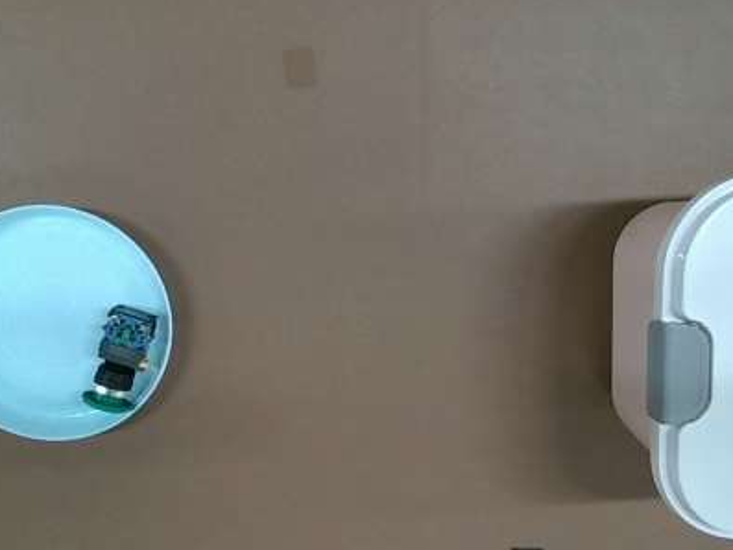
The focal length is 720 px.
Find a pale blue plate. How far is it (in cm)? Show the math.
Position in the image: (23, 294)
Endpoints: (48, 205), (48, 440)
Size in pixels = 440 - 205 = 235 px
Real size ≈ 18.5 cm
Distance from the camera = focal length * real size / size in pixels = 720 * 18.5 / 235 = 56.7 cm
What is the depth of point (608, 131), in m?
0.57
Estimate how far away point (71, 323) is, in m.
0.57
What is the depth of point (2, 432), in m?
0.58
